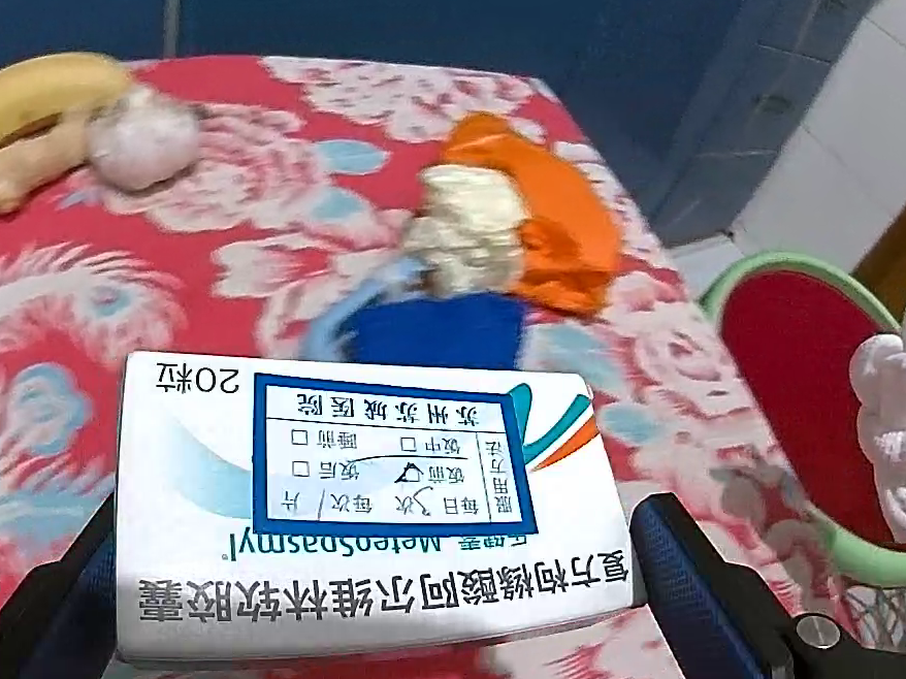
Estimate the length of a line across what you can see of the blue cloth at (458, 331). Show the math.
Actual size ≈ 6.6 cm
Endpoints: (342, 331), (522, 331)
Size in pixels = 522 - 342 = 180 px
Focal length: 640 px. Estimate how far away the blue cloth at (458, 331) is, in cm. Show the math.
Distance from the camera = focal length * actual size / size in pixels = 640 * 6.6 / 180 = 23.5 cm
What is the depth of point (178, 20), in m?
0.445
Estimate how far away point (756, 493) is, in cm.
25.0
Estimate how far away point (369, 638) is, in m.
0.084
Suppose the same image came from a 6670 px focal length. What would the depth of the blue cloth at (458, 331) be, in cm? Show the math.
Distance from the camera = focal length * actual size / size in pixels = 6670 * 6.6 / 180 = 244.6 cm
